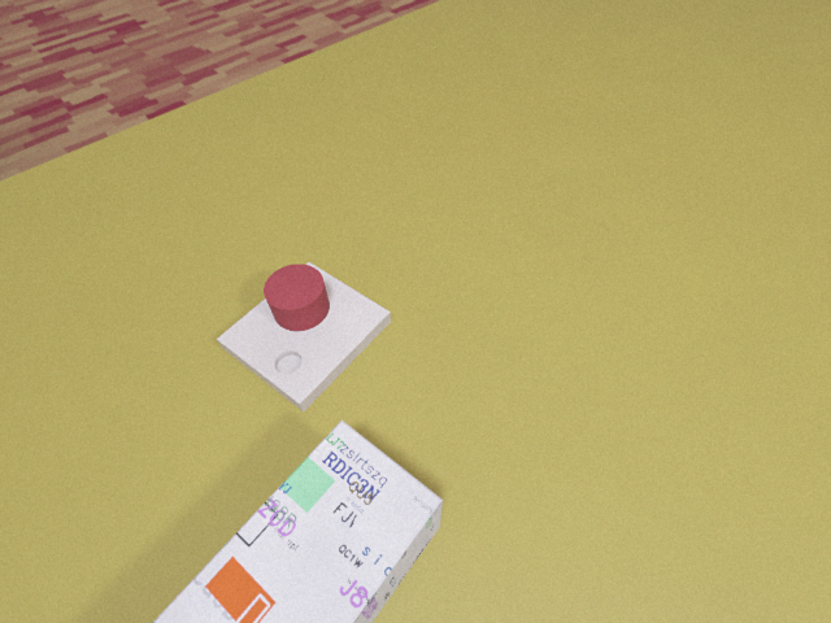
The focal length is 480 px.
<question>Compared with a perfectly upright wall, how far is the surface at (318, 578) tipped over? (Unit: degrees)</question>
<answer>90 deg</answer>
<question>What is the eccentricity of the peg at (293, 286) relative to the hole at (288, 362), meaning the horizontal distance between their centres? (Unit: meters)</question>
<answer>0.034m</answer>
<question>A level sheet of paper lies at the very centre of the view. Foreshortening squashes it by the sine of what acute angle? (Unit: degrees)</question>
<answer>53 deg</answer>
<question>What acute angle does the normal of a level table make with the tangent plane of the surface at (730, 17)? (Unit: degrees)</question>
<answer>90 deg</answer>
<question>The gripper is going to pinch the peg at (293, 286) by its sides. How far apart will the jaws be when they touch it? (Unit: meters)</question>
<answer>0.030m</answer>
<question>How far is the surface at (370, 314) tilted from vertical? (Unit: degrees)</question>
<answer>90 deg</answer>
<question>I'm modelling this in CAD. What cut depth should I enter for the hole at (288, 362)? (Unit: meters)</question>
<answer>0.004m</answer>
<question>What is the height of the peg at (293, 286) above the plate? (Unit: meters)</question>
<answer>0.019m</answer>
